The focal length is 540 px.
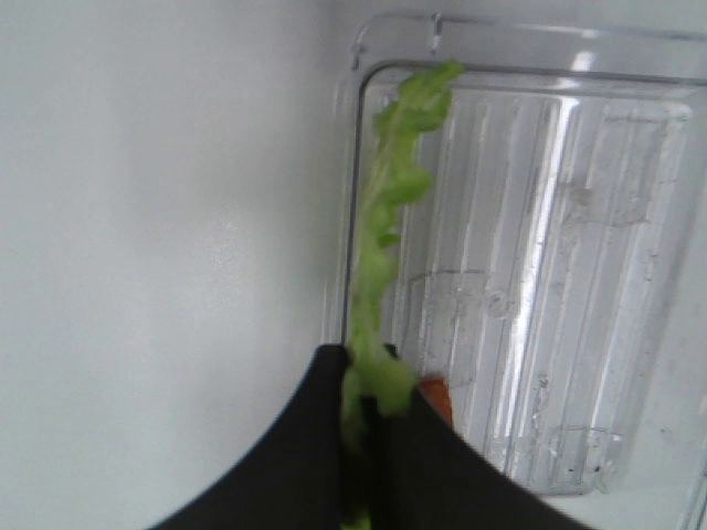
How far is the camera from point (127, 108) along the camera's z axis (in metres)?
0.179

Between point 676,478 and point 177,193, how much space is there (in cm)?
25.3

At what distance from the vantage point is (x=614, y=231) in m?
0.210

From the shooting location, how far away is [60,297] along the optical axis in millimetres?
197

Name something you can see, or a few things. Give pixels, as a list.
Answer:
- ruffled green lettuce leaf (381, 254)
- clear ribbed plastic tray (574, 221)

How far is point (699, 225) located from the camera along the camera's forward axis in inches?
8.42

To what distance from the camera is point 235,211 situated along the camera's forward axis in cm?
19.4

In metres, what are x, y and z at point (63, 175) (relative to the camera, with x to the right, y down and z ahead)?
(-0.096, -0.022, 0.184)

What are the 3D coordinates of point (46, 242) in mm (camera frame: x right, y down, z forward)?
(-105, 1, 190)

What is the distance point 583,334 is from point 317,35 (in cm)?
15.5

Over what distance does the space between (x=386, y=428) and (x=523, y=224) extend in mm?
140

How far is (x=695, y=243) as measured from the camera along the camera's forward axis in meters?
0.216

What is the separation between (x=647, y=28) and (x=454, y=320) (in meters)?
0.124

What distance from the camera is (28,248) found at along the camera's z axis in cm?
19.0

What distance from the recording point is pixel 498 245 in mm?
208

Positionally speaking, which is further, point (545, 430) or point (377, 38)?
point (545, 430)

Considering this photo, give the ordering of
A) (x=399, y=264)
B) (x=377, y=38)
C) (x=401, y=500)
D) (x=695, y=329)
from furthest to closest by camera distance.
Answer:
(x=695, y=329) → (x=399, y=264) → (x=377, y=38) → (x=401, y=500)
